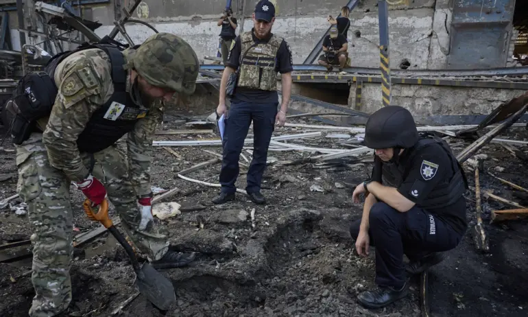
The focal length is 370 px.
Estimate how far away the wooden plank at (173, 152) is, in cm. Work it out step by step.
Opposite edges: (165, 146), (182, 159)
Actual span: about 34.7 cm
Apparent span = sqrt((182 - 165)^2 + (159 - 146)^2) = 21 px
Distance = focal length * actual span / apparent span = 370 * 34.7 / 21 = 611.4 cm
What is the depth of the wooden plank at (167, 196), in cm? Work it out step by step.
Opposite edges: (151, 202), (179, 189)
Actual span: about 34.3 cm
Apparent span = sqrt((179 - 151)^2 + (202 - 189)^2) = 31 px
Distance = focal length * actual span / apparent span = 370 * 34.3 / 31 = 409.4 cm
